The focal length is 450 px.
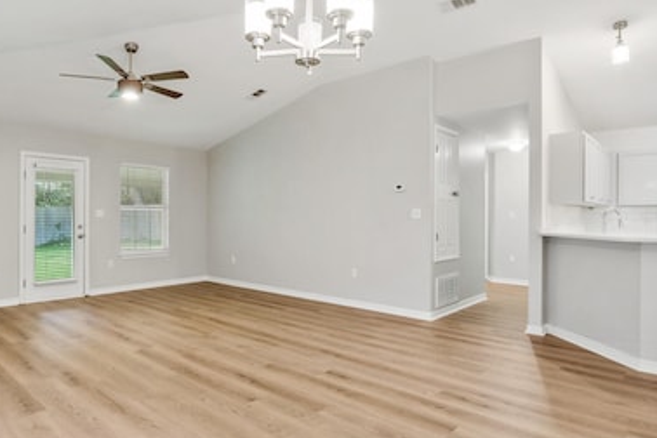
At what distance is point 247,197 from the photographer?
7.48 metres

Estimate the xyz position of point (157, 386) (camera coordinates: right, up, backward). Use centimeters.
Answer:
(-126, -121, -317)

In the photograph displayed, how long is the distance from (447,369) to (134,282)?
5226mm

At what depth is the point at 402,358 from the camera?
4006mm

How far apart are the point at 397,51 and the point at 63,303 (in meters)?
5.43

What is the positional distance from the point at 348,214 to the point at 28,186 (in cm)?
441

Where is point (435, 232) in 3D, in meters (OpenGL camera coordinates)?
(1.21, -0.14, -5.43)

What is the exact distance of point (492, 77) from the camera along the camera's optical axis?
5.11 meters

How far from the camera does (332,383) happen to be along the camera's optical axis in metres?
3.38

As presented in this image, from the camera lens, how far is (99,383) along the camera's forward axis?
318 centimetres

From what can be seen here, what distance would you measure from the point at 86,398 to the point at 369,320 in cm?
323

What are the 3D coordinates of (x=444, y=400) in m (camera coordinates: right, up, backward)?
(0.75, -1.22, -3.16)

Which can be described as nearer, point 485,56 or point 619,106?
point 485,56

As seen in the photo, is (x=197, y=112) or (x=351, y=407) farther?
(x=197, y=112)

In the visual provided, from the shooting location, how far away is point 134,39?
407 centimetres

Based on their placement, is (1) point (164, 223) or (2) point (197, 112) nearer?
(2) point (197, 112)

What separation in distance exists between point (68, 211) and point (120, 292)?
57.5 inches

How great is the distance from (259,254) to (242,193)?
1111mm

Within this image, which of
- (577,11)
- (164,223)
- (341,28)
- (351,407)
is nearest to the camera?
(341,28)

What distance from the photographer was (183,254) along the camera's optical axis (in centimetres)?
781

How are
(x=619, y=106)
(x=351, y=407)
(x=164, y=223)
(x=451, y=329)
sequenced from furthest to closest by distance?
1. (x=164, y=223)
2. (x=619, y=106)
3. (x=451, y=329)
4. (x=351, y=407)

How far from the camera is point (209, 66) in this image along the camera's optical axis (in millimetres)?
5036

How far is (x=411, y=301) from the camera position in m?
5.57
